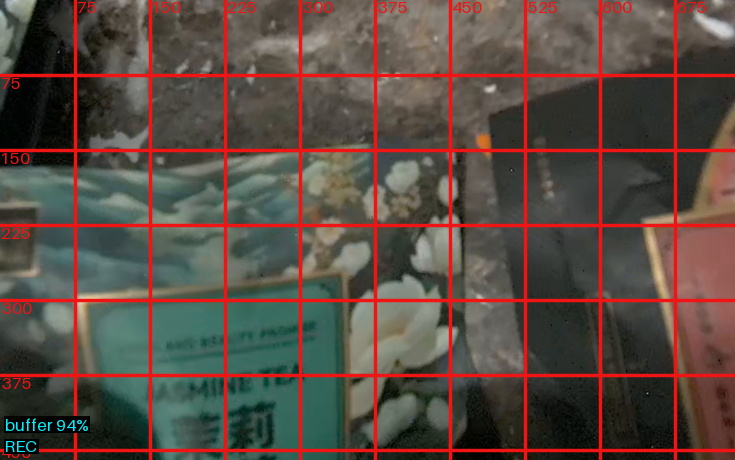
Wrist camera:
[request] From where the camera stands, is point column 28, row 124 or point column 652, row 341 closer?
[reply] point column 652, row 341
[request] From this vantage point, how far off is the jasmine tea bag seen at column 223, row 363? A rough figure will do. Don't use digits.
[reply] nine centimetres
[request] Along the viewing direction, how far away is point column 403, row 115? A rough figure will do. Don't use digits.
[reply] ten centimetres
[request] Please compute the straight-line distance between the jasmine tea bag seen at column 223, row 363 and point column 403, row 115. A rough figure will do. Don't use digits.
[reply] five centimetres
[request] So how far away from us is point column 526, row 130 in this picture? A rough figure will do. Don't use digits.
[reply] nine centimetres
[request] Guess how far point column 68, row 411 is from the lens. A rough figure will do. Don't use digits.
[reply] nine centimetres
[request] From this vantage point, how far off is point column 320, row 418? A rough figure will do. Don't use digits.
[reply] ten centimetres
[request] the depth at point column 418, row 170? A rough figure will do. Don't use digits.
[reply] ten centimetres
